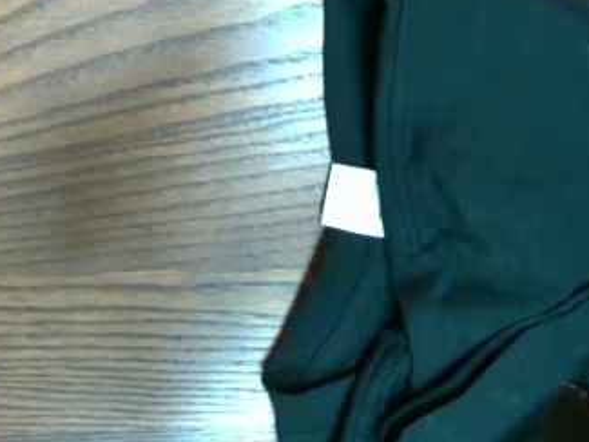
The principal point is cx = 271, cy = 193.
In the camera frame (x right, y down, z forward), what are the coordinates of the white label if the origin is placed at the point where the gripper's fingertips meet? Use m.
0.034, -0.026, 0.148

